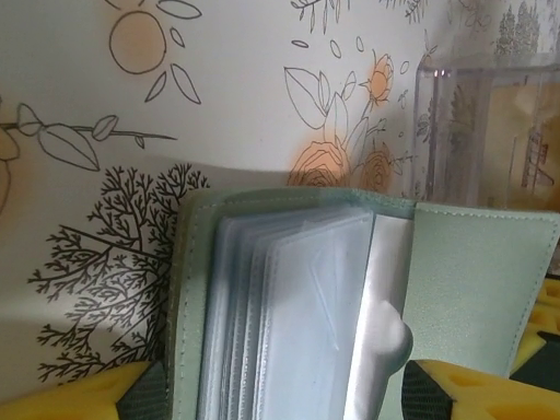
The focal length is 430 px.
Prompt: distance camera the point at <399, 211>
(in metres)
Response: Approximately 0.136 m.

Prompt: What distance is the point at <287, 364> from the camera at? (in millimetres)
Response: Somewhere near 110 mm.

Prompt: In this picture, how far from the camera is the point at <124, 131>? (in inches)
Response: About 3.2 in.

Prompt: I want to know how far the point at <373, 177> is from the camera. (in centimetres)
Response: Maybe 17.2 cm.

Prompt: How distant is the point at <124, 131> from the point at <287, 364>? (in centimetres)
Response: Estimated: 7.0 cm.

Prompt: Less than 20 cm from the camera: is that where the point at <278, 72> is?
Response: yes

